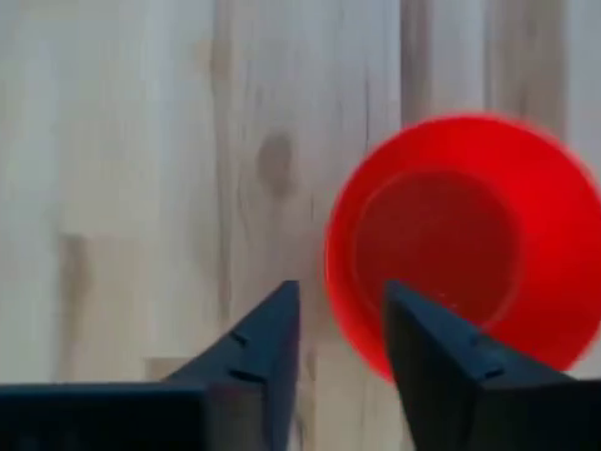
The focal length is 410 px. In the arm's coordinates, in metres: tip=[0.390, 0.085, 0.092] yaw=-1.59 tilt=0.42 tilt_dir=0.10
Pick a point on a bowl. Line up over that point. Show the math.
Bowl: at (473, 244)
Spot straight below the gripper: (338, 278)
Gap right in the image ≈ 0.065 m
Gap up in the image ≈ 0.015 m
Image right, in the arm's axes = (cos(yaw), sin(yaw)) = (cos(-1.59), sin(-1.59)) = (-0.019, -1.000)
Image up, in the arm's axes = (-sin(yaw), cos(yaw)) = (1.000, -0.019)
Move = gap right × image right + gap up × image up = 0.065 × (-0.019, -1.000) + 0.015 × (1.000, -0.019) = (0.014, -0.065) m
Target = tip + move = (0.390, 0.085) + (0.014, -0.065) = (0.404, 0.020) m
Length of the move = √(0.014² + (-0.065)²) = 0.066 m
Lined up already (within 0.02 m)? 0.066 ≥ 0.02, so no
